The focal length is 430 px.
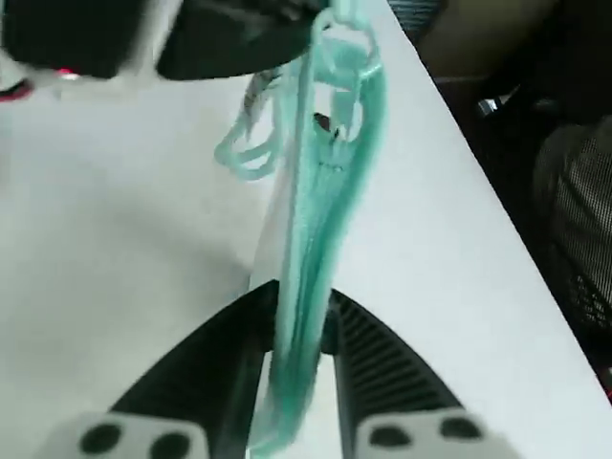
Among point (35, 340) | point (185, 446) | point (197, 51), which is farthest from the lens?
point (35, 340)

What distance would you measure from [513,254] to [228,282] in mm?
299

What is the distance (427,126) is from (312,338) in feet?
1.23

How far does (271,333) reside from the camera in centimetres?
11.5

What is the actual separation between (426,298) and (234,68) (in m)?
0.29

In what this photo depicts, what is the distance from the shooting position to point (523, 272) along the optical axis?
440mm

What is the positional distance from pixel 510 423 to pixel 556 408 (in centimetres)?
6.5

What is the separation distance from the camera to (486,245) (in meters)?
0.43

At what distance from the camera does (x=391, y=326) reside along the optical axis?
0.34m

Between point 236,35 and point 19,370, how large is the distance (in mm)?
210

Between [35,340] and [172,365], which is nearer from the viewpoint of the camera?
[172,365]

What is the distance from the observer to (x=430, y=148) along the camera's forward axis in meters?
0.43

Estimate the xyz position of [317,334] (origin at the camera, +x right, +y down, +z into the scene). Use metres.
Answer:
(0.000, 0.028, 0.114)

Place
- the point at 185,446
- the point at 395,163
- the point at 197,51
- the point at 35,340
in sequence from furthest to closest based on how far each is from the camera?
1. the point at 395,163
2. the point at 35,340
3. the point at 197,51
4. the point at 185,446

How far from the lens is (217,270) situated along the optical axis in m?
0.29

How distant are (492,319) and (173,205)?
0.30 meters

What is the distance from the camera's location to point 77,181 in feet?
0.88

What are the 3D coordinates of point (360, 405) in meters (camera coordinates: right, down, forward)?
(0.008, 0.034, 0.084)

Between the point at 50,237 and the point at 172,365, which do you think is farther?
the point at 50,237

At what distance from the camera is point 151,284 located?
0.883 feet

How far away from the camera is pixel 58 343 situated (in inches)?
9.30

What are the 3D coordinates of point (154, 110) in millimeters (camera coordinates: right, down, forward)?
(-116, -85, 307)

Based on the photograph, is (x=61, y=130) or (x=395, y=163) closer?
(x=61, y=130)
